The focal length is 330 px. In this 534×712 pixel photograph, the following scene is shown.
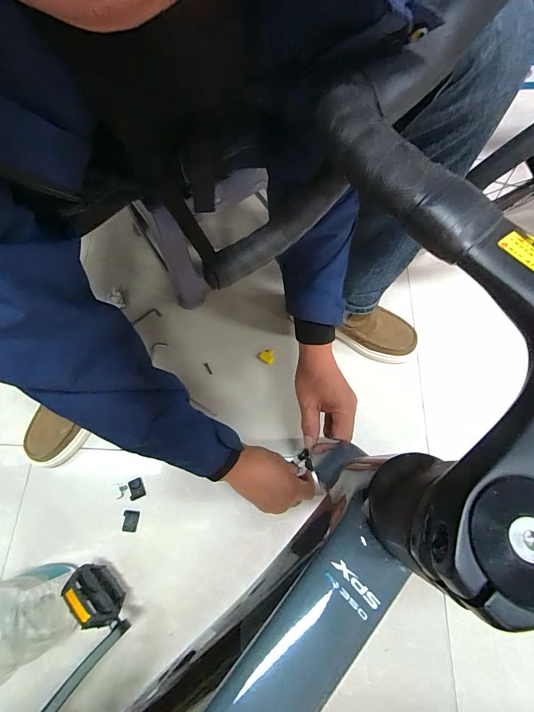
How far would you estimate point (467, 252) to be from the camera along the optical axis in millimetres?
148

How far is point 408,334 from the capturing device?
66.4 cm

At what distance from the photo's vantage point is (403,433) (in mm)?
684

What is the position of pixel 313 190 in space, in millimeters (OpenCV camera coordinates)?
(40, -140, 282)

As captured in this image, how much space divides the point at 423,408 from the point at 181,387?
49.6cm

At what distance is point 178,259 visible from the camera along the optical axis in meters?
0.65

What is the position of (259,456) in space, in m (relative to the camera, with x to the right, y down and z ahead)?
(-0.010, 0.139, 0.463)

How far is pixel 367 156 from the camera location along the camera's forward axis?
165 mm

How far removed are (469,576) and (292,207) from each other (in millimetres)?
274

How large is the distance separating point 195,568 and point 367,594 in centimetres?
53.3

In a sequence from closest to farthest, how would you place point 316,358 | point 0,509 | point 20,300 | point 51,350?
1. point 20,300
2. point 51,350
3. point 316,358
4. point 0,509

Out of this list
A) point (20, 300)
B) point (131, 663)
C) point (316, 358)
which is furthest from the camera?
point (131, 663)

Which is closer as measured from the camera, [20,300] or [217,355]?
[20,300]

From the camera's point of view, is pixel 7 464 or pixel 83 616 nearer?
pixel 83 616

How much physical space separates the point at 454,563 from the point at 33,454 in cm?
71.5

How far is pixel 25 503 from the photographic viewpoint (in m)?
0.63

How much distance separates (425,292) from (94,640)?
924 millimetres

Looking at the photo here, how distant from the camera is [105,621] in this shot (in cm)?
49.1

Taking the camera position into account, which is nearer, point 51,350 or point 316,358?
point 51,350

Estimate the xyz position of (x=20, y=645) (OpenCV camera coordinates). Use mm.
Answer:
(-334, 392, 454)

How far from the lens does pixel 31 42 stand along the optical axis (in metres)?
0.17

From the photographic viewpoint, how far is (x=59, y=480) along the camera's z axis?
64.9 centimetres

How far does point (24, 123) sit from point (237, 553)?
0.64 meters
